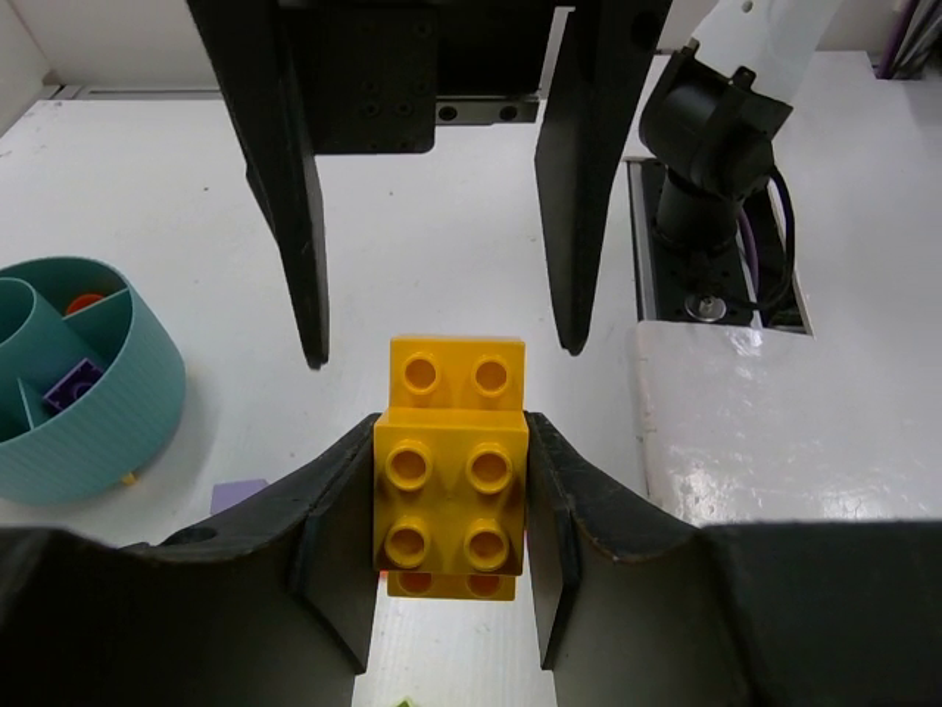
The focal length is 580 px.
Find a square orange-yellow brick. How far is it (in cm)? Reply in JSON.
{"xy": [486, 588], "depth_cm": 12.8}
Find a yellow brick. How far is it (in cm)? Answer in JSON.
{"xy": [468, 374], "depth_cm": 13.6}
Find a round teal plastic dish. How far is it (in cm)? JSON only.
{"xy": [93, 376], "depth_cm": 35.0}
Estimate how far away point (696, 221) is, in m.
0.445
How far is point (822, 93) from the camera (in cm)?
60.9
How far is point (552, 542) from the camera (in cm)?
7.9
